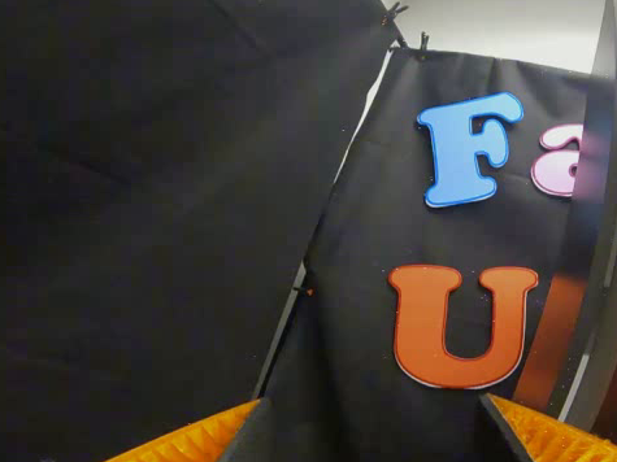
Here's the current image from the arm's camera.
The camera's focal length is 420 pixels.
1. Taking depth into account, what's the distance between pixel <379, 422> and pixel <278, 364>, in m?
0.296 metres
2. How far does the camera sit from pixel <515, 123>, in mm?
959 millimetres
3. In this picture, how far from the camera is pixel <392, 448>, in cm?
85.5 centimetres
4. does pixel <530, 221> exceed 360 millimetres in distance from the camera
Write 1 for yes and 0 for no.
1
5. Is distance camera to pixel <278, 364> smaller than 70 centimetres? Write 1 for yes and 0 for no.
0
